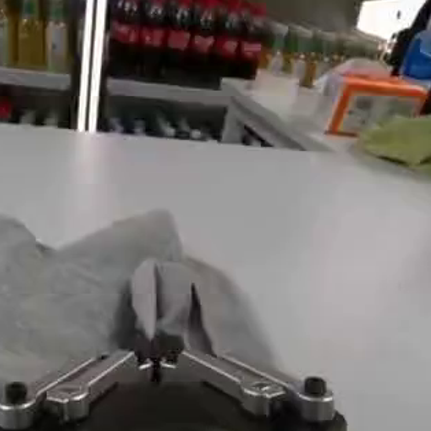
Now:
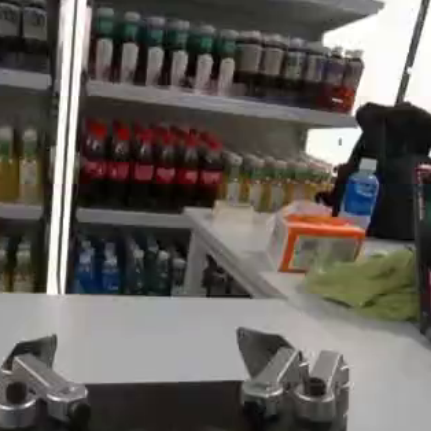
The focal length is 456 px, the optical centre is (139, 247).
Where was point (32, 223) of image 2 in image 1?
[59, 94]
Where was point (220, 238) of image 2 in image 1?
[263, 103]
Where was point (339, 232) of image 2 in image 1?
[400, 91]
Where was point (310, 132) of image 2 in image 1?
[365, 4]
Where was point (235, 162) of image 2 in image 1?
[280, 32]
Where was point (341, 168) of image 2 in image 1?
[401, 33]
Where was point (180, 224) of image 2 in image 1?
[215, 101]
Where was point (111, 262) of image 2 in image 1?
hidden
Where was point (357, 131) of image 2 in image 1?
out of view
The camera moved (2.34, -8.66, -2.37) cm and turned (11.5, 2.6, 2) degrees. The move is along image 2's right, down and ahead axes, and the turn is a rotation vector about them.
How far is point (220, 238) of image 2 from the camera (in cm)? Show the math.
Same point in image 1: (263, 103)
Lens distortion: small
Without the rotation = (263, 103) rotated by (-11.5, -2.6, -2) degrees = (233, 196)
Shift in y = 196 - 238 = -42 px
Pixels from centre = 196 - 247 = -51 px
Depth = (focal length * move down - pixels from centre * move ahead) / shift = (456 * (-8.66) - (-51) * (-2.37)) / (-42) = (-3948.96 - 120.87) / (-42) = -4069.83 / (-42) = 96.9 cm
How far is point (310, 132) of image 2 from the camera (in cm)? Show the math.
Same point in image 1: (365, 4)
Lens distortion: small
Without the rotation = (365, 4) rotated by (-11.5, -2.6, -2) degrees = (317, 108)
Shift in y = 108 - 132 = -24 px
Pixels from centre = 108 - 247 = -139 px
Depth = (focal length * move down - pixels from centre * move ahead) / shift = (456 * (-8.66) - (-139) * (-2.37)) / (-24) = (-3948.96 - 329.43) / (-24) = -4278.39 / (-24) = 178.3 cm
